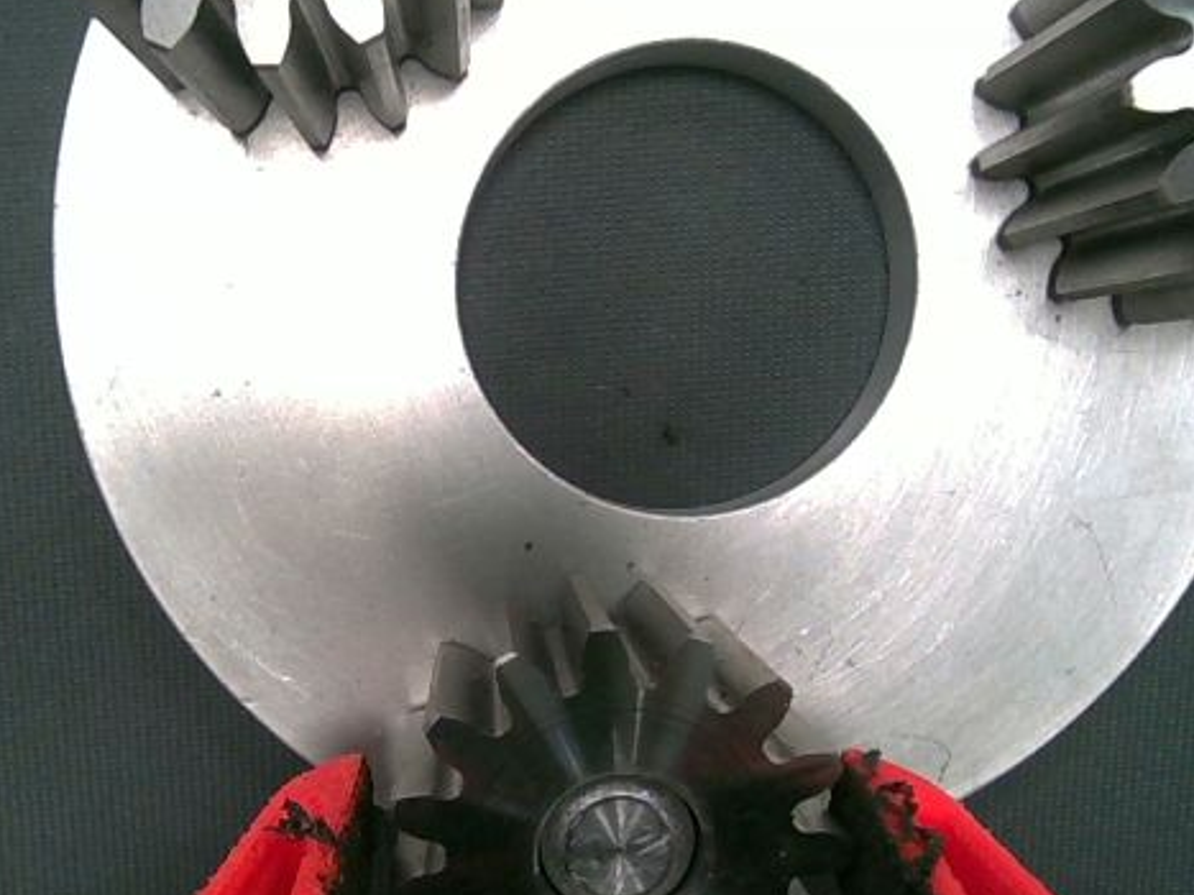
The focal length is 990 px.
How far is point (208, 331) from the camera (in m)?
0.103
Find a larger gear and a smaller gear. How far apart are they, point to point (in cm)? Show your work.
Larger gear: pixel (1159, 80), depth ≈ 7.8 cm
Smaller gear: pixel (620, 840), depth ≈ 8.7 cm
Difference across the image ≈ 7.7 cm
Depth difference = 8.7 - 7.8 = 0.9 cm
Straight-line distance = √(difference across the image² + depth difference²) = √(7.7² + 0.9²) = 7.8 cm
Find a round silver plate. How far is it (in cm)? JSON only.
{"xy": [325, 499], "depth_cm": 10.6}
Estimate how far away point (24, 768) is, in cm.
11.6
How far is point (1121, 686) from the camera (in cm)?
12.0
